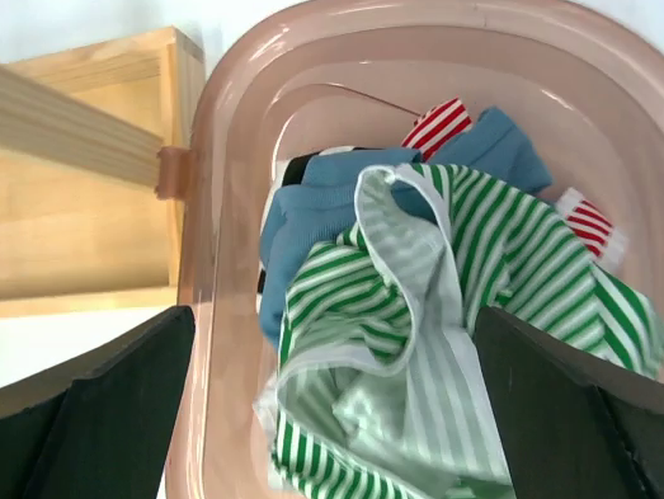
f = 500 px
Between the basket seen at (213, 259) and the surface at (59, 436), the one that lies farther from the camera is the basket seen at (213, 259).
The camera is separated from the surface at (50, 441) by 76 millimeters.
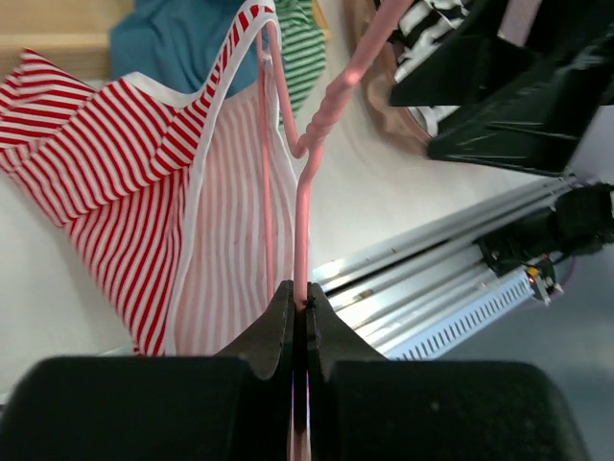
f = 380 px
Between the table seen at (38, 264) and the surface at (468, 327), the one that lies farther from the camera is the surface at (468, 327).
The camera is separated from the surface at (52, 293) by 341 millimeters.
